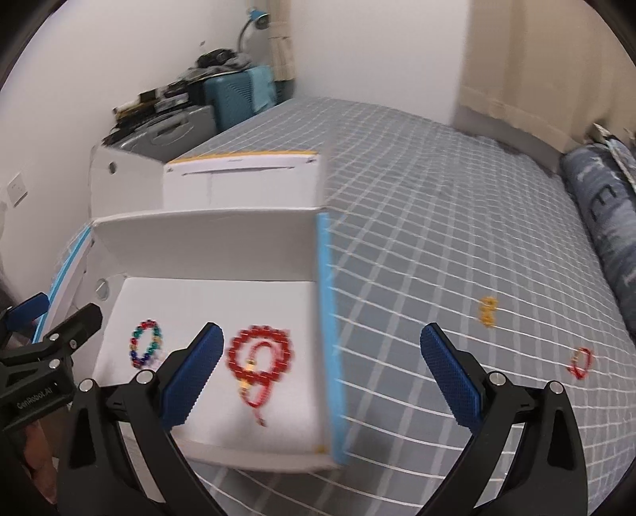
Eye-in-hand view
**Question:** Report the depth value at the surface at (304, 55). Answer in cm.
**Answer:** 94

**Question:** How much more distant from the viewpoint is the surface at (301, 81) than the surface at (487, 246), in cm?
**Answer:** 63

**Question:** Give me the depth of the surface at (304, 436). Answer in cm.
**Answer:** 20

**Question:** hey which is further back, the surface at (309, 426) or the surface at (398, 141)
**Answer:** surface at (398, 141)

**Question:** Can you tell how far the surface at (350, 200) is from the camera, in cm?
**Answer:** 50

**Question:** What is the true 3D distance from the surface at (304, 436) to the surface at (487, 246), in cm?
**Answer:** 46

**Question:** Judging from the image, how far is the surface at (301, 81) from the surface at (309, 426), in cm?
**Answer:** 141

